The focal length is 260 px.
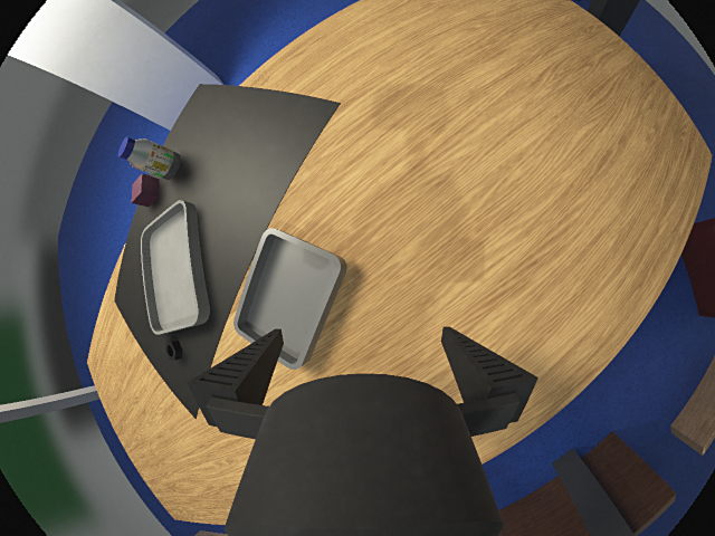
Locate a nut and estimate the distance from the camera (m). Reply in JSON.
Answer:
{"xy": [175, 347], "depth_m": 0.272}

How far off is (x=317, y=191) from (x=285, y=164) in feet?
0.172

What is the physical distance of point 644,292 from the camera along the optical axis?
0.141m

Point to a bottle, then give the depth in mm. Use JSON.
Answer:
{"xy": [150, 158], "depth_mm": 247}

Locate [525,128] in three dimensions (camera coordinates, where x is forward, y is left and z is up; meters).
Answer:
(0.183, -0.162, 0.134)

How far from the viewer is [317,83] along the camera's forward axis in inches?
9.58

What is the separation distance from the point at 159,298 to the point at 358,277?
0.303 metres

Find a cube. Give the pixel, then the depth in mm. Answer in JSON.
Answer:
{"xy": [145, 190], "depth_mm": 286}

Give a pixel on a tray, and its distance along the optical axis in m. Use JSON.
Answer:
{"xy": [289, 294], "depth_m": 0.235}

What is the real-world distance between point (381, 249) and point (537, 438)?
1044 millimetres

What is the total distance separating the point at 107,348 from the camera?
1.223 feet

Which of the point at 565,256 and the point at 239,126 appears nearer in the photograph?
the point at 565,256

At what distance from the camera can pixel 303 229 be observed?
23.7cm

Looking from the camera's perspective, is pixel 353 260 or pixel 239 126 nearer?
pixel 353 260

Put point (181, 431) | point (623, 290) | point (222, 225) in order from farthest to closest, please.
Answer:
point (181, 431), point (222, 225), point (623, 290)

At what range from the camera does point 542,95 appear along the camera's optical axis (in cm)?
17.6

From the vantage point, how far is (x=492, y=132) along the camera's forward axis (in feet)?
0.633

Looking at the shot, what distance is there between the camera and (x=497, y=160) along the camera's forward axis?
0.629 ft

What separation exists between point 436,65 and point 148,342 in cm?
56.1

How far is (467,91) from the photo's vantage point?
19.9 centimetres

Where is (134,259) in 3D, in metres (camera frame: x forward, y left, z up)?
(0.326, 0.390, 0.015)
